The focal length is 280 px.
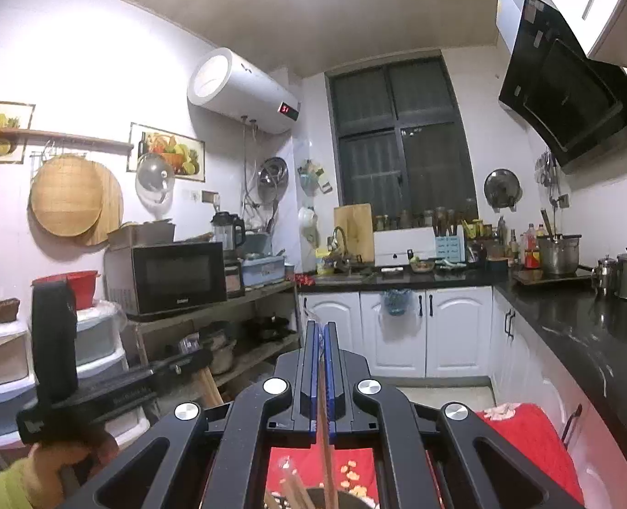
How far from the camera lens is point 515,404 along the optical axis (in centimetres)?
46.3

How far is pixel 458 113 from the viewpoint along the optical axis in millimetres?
1868

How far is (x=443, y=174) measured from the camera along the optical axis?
6.744 feet

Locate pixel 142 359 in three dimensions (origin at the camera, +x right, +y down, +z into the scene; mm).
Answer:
(-637, 385, 851)

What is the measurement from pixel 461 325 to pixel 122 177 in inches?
80.18

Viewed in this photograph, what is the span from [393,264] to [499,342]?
3.588ft

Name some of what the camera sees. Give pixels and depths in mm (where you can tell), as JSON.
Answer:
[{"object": "yellow sleeve", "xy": [6, 501]}, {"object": "microwave", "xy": [176, 274], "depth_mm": 1001}, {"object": "chopstick", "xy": [325, 455]}, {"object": "black countertop", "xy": [598, 327]}, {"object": "dark window", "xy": [403, 130]}, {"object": "white cabinets", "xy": [396, 327], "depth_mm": 1634}]

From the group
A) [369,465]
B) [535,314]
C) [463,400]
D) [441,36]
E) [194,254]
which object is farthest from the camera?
[441,36]

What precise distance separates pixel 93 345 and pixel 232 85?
151.4 cm

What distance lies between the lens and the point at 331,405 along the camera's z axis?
2.90 inches

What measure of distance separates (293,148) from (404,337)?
1.663 m

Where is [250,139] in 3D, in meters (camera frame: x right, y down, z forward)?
(-0.495, -0.904, 2.047)

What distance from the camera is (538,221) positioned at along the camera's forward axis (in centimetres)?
158.6

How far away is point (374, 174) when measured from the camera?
236.8cm

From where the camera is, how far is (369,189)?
2.387m

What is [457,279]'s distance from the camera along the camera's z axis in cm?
148.4

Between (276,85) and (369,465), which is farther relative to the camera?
(276,85)

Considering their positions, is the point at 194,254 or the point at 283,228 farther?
the point at 283,228
